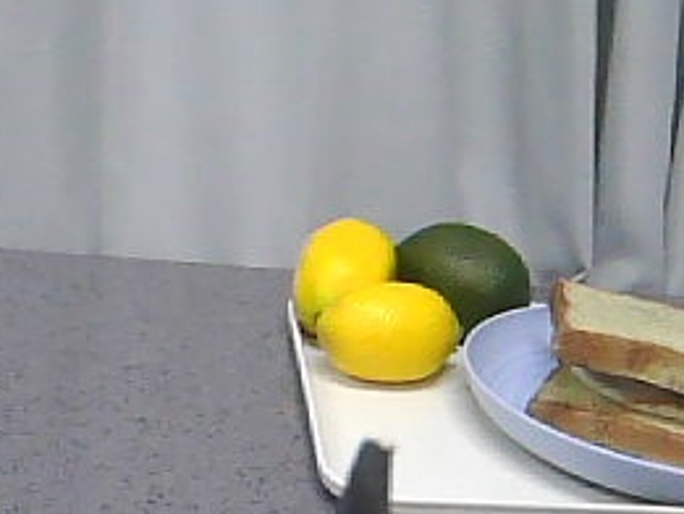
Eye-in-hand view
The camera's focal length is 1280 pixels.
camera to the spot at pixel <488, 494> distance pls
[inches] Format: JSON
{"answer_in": 23.6}
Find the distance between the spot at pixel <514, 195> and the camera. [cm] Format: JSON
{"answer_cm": 90.0}
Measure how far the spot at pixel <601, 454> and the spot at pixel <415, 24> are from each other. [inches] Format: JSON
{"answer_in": 14.4}
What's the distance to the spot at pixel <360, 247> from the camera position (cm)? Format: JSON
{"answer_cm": 75.1}
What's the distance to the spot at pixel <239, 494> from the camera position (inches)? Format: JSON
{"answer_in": 22.8}
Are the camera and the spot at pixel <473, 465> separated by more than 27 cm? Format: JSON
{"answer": true}
